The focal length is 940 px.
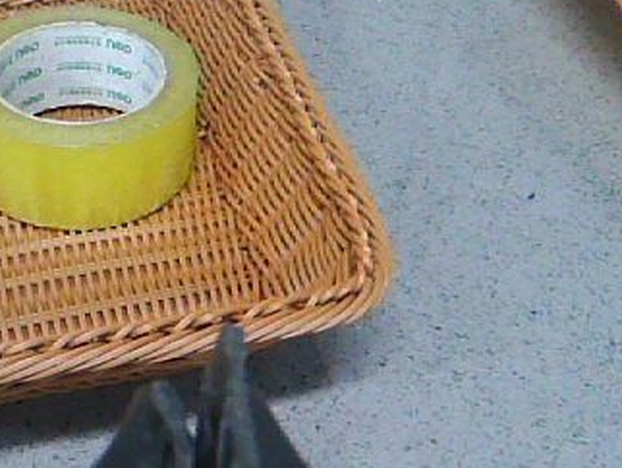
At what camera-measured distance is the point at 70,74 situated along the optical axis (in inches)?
18.24

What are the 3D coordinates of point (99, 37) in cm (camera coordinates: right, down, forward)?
(-10.3, -9.6, 45.4)

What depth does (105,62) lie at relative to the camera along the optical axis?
460 millimetres

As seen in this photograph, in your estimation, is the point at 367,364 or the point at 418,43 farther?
the point at 418,43

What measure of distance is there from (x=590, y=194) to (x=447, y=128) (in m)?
0.081

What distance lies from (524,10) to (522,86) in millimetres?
82

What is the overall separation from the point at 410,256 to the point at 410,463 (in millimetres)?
112

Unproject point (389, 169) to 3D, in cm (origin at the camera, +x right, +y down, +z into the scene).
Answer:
(4.0, -3.3, 49.6)

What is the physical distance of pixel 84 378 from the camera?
34.3cm

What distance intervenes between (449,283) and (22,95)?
0.224 metres

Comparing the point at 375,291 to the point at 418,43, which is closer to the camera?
the point at 375,291

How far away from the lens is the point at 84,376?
0.334 meters

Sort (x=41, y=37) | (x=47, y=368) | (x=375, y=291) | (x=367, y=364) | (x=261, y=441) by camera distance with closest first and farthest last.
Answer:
(x=261, y=441), (x=47, y=368), (x=375, y=291), (x=367, y=364), (x=41, y=37)

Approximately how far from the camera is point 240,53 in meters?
0.470

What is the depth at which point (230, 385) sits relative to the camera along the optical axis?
11.1 centimetres

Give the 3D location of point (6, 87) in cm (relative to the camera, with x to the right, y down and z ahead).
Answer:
(-14.5, -7.0, 44.0)

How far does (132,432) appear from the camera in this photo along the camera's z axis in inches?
4.05

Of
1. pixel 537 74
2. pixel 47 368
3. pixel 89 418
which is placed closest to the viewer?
pixel 47 368

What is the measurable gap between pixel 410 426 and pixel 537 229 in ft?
0.453

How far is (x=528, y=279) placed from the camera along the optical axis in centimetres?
44.9

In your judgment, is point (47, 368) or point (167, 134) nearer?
point (47, 368)

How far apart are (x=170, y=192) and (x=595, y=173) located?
8.77 inches

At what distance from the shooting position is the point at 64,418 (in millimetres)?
367
